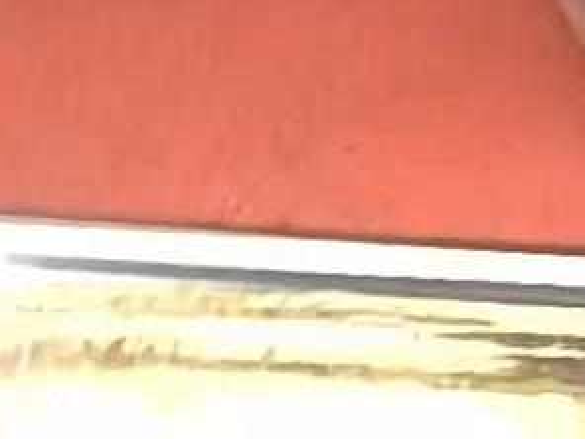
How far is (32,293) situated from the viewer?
0.784 feet

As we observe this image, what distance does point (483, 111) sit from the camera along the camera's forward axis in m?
0.243

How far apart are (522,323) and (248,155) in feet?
0.173

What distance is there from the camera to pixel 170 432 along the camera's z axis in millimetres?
237

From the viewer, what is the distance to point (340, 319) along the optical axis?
0.781 feet

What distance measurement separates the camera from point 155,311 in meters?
0.239

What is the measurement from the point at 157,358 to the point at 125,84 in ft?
0.155

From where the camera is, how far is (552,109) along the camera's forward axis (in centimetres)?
24.4

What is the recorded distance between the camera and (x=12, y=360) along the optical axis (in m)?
0.239

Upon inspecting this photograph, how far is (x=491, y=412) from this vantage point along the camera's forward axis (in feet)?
0.773

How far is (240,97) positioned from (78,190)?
0.032 metres

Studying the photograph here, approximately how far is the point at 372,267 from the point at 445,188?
2.0cm

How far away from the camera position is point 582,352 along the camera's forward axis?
0.776ft

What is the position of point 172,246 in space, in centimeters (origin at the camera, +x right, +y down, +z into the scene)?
(-2.0, 0.4, 23.6)

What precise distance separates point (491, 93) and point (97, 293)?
0.073 m

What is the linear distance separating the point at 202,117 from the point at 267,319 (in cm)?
3.6

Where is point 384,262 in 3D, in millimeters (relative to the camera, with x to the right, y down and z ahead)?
(15, 7, 234)

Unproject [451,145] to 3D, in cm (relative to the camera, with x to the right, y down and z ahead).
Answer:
(2.6, -1.2, 24.3)
